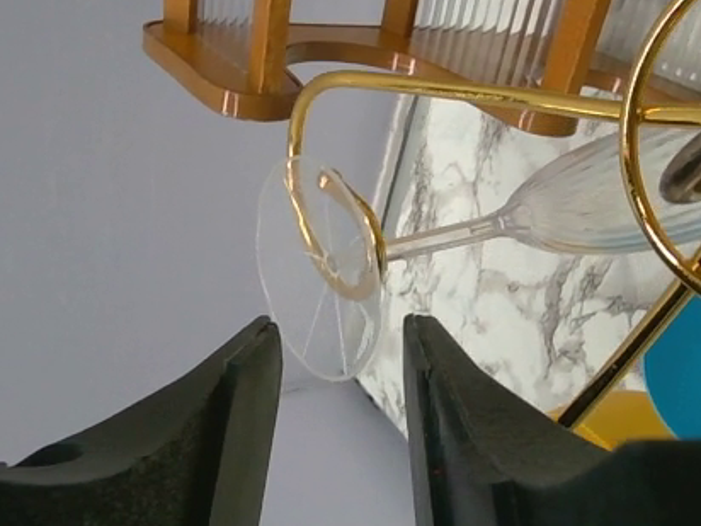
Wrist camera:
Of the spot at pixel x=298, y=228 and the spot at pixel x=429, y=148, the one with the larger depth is the spot at pixel x=429, y=148.
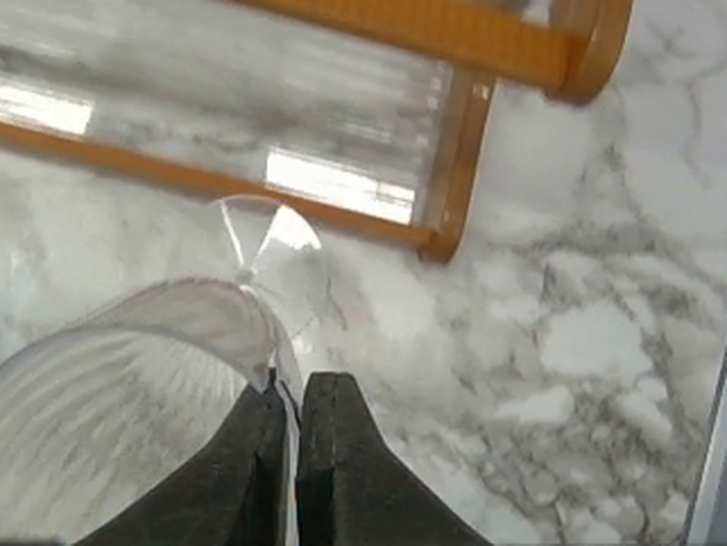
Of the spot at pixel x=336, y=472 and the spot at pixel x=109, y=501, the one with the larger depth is the spot at pixel x=109, y=501.
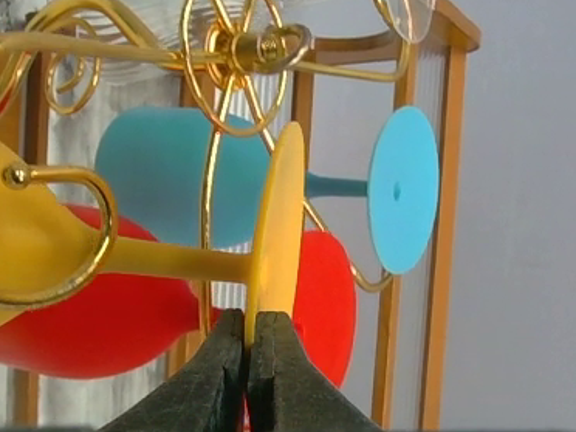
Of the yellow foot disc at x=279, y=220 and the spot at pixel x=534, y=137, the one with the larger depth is the spot at pixel x=534, y=137.
